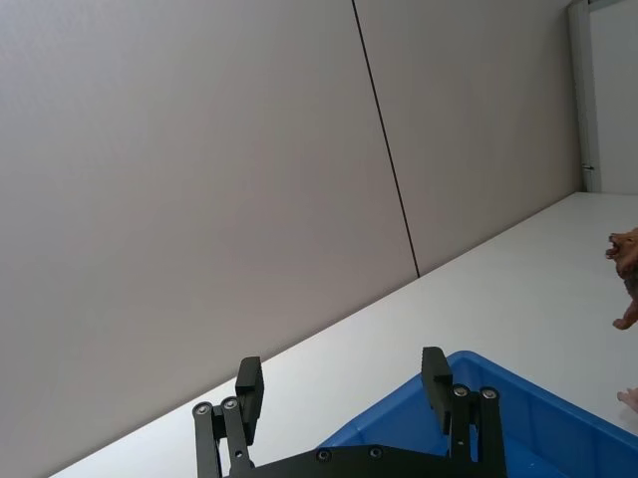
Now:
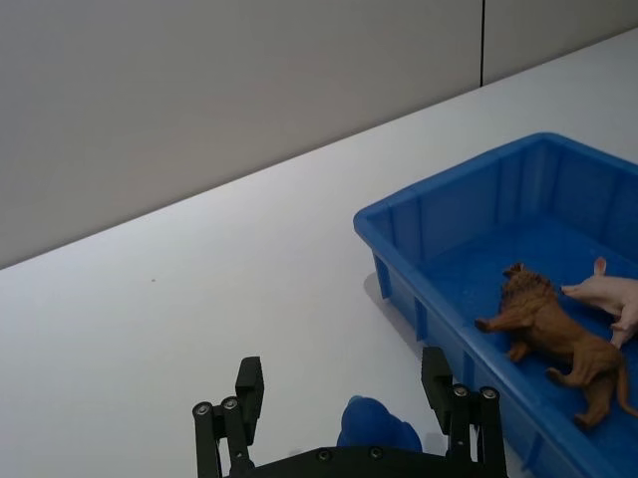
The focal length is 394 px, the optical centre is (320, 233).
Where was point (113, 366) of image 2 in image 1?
out of view
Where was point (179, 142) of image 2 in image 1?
[146, 372]
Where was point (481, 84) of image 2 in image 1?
[418, 274]
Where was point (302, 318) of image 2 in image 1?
out of view
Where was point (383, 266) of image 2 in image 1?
out of view
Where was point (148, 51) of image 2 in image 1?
[119, 299]
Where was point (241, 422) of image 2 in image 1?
on the gripper
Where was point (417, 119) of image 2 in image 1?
[367, 317]
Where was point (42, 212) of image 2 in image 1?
out of view
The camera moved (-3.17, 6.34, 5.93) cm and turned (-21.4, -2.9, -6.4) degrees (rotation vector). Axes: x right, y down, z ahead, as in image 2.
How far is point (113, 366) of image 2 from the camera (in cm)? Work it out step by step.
Same point in image 1: out of view, so can't triangulate
Depth by eye ~ 28.6 cm
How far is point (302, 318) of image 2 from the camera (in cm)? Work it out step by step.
Same point in image 1: out of view, so can't triangulate
Depth by eye ~ 29.3 cm
